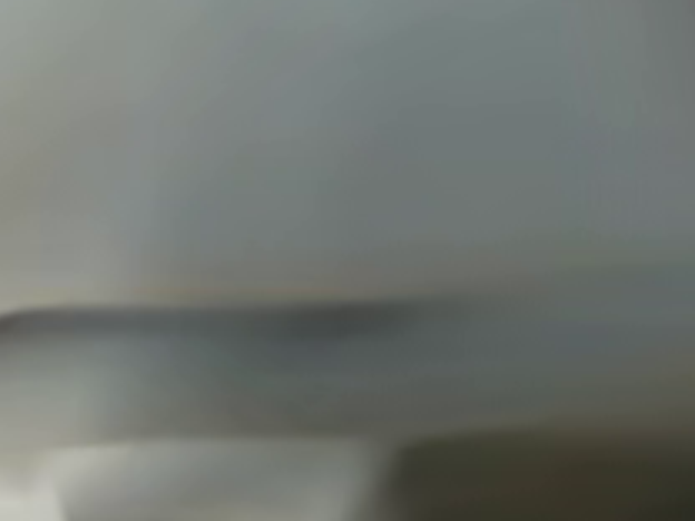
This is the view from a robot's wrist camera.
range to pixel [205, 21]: 9 centimeters
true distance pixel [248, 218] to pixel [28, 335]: 4 centimeters
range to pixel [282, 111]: 9 centimeters
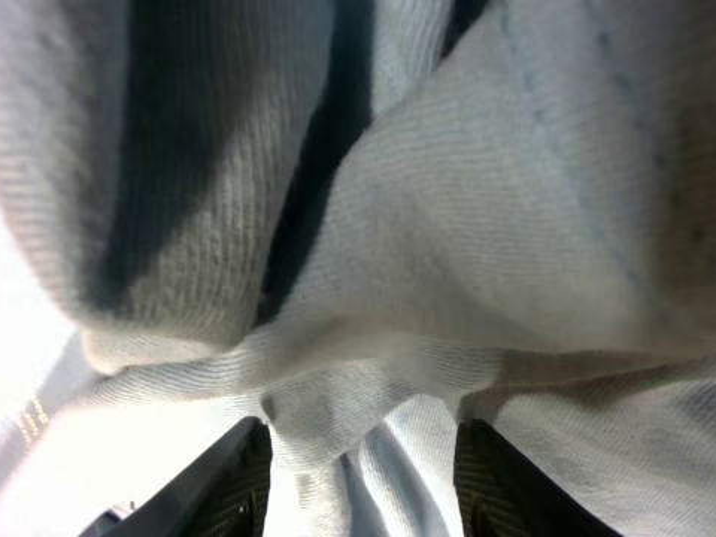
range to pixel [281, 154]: 6 centimeters
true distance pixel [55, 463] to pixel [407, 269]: 17 centimeters
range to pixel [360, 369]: 10 centimeters
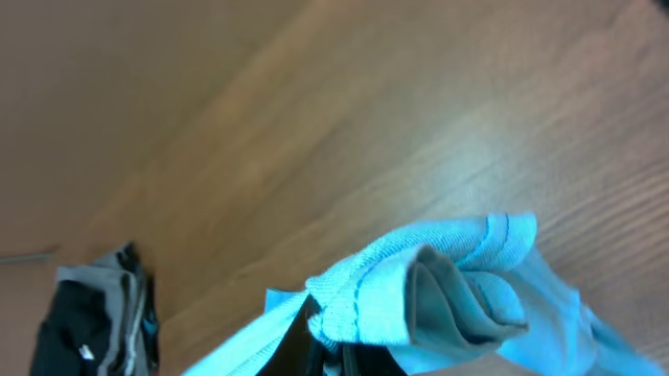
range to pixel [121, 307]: 66 centimeters
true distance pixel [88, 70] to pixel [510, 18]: 65 centimeters
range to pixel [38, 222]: 83 centimeters
